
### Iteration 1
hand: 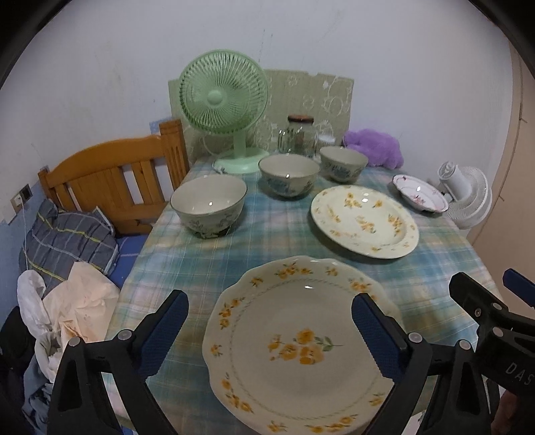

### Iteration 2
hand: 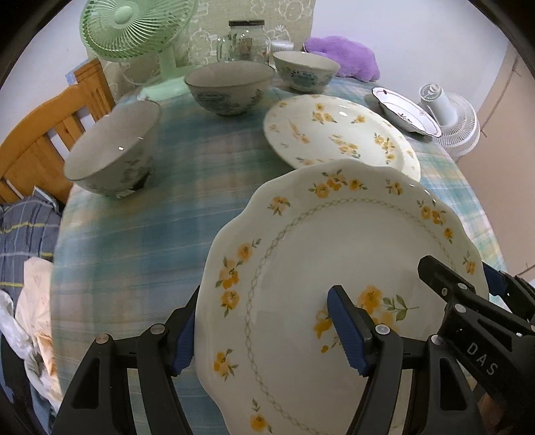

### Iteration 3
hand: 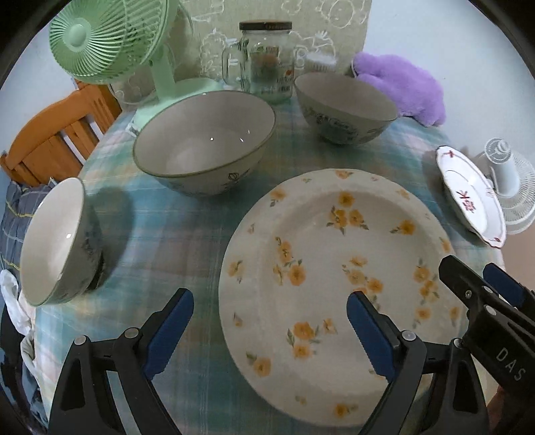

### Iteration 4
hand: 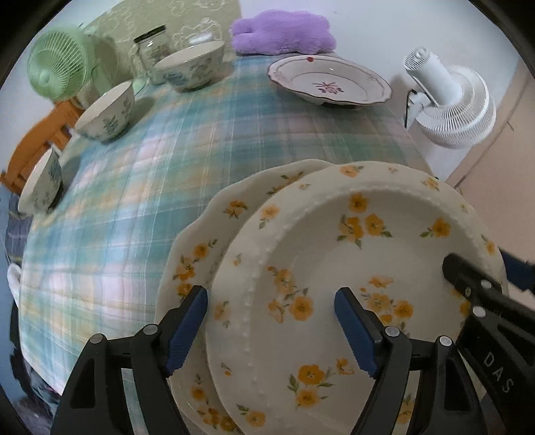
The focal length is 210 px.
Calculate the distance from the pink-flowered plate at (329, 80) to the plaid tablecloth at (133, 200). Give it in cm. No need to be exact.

about 32 cm

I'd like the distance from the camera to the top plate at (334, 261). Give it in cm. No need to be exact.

about 12 cm

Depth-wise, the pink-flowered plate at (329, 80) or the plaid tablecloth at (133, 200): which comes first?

the plaid tablecloth

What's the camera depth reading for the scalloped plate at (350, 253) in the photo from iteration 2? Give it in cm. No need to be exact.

about 13 cm

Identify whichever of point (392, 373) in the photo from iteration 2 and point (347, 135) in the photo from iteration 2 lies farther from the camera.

point (347, 135) in the photo from iteration 2

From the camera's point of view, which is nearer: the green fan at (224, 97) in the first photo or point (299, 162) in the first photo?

the green fan at (224, 97) in the first photo

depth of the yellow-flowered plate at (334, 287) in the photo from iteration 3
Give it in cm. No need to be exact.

about 15 cm

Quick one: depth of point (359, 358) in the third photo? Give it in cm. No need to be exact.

about 13 cm

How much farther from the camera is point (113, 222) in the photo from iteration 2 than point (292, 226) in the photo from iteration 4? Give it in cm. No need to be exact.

6 cm

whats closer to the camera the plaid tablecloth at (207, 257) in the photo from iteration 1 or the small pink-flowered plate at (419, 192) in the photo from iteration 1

the plaid tablecloth

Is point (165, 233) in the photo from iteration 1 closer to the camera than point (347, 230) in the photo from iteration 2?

no

